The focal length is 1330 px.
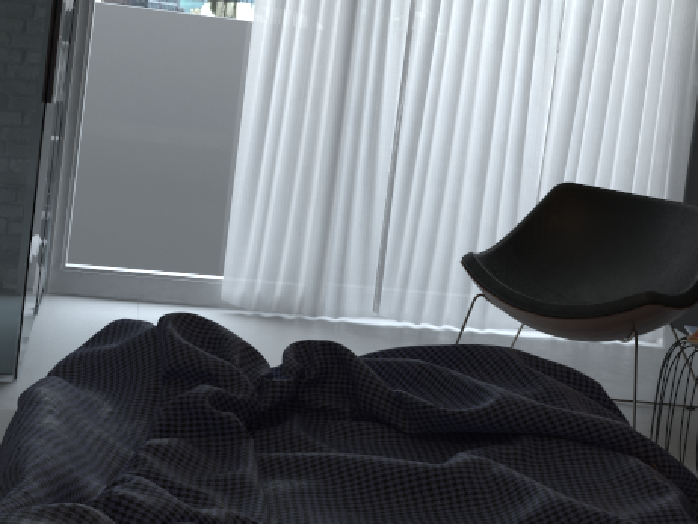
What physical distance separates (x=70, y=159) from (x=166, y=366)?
3.16 meters

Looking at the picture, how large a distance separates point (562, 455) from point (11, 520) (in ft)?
3.21

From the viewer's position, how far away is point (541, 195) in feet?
17.6

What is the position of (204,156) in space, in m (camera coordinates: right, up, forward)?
(-0.56, 0.42, 5.25)

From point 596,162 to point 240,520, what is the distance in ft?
12.8

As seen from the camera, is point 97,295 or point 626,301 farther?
point 97,295

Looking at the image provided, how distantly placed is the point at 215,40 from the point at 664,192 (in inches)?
75.3

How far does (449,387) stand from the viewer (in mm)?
2161

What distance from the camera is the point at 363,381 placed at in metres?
2.14

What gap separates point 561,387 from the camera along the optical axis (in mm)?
2217

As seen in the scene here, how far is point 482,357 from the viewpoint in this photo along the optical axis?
2297mm

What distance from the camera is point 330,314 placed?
5316 mm

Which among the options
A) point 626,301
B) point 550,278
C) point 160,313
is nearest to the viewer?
point 626,301

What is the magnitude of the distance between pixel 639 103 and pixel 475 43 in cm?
72

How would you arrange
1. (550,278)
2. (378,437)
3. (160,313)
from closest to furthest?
1. (378,437)
2. (550,278)
3. (160,313)

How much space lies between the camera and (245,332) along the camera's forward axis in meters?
4.96

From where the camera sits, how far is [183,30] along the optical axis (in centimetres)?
514

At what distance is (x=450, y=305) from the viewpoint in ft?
17.8

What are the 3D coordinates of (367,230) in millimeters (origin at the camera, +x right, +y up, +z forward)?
(75, 127, 5260)

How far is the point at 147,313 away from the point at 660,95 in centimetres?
223

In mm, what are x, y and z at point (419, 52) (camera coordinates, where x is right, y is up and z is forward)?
(276, 826, 5198)

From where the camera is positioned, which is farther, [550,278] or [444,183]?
[444,183]

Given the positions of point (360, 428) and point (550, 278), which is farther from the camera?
point (550, 278)
